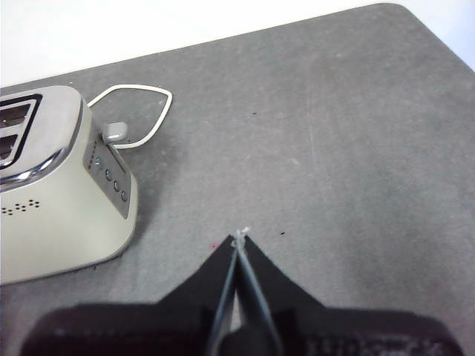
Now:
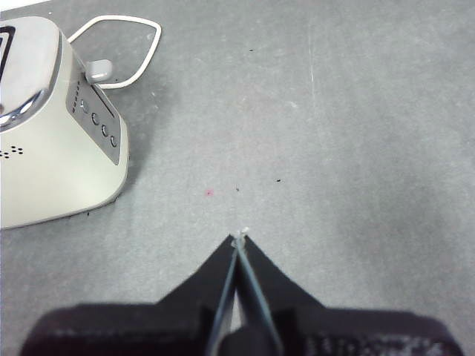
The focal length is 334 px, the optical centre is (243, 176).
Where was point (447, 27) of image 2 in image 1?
[435, 91]
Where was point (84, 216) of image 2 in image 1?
[91, 271]
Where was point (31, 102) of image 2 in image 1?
[51, 160]
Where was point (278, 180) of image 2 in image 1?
[282, 233]
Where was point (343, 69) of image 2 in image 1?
[340, 129]
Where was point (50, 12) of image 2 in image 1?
[71, 82]
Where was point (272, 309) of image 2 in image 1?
on the gripper
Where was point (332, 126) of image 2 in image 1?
[333, 181]
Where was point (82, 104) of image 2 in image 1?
[97, 162]
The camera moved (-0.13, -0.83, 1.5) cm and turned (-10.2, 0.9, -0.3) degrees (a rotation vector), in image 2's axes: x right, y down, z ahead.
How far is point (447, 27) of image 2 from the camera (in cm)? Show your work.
Same point in image 1: (435, 91)
Lens distortion: small
Without the rotation = (435, 91) rotated by (10.2, -0.9, 0.3) degrees = (441, 26)
Parallax in x = 441 - 447 = -6 px, too small to triangulate
Estimated depth ≈ 49.9 cm
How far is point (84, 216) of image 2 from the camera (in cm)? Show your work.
Same point in image 1: (91, 271)
Lens distortion: small
Without the rotation = (91, 271) rotated by (10.2, -0.9, 0.3) degrees = (89, 209)
Parallax in y = 209 - 216 = -7 px, too small to triangulate
Estimated depth ≈ 42.8 cm
